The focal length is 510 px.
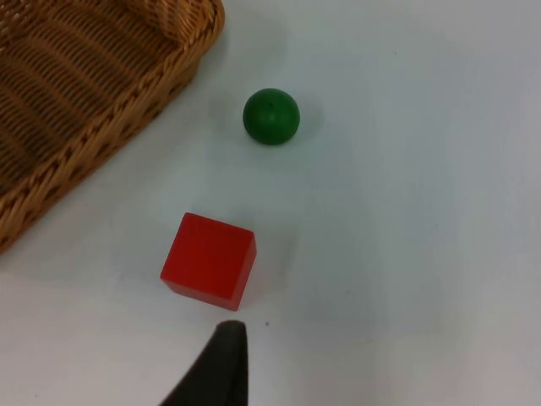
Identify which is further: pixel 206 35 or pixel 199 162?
pixel 199 162

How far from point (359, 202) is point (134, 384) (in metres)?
0.212

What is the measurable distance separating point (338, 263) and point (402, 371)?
0.286 feet

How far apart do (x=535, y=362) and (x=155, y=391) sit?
26.3 cm

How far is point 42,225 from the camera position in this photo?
1.310 ft

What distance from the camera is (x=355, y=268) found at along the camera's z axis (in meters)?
0.385

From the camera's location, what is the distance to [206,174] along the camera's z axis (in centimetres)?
41.4

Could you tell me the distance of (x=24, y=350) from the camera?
0.366 m

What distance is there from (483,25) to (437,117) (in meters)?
0.107

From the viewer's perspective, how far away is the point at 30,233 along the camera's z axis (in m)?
0.397

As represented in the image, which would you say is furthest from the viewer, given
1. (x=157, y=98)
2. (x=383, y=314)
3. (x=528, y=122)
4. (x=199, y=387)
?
(x=528, y=122)

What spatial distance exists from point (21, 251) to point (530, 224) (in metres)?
0.386

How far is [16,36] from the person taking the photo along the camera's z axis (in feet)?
1.446

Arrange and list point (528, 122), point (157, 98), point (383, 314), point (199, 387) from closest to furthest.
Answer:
1. point (199, 387)
2. point (383, 314)
3. point (157, 98)
4. point (528, 122)

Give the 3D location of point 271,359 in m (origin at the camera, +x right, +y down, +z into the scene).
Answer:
(0.002, 0.100, 0.362)

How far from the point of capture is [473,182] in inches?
16.11

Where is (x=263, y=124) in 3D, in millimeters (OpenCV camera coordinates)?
(-5, -71, 393)

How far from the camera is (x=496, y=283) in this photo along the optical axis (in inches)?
14.97

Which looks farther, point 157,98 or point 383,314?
point 157,98

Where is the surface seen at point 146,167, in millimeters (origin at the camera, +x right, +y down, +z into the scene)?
(-99, -41, 416)

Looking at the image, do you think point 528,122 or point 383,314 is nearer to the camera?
point 383,314

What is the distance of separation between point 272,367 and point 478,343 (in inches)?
5.74

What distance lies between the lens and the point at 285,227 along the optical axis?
0.397 metres
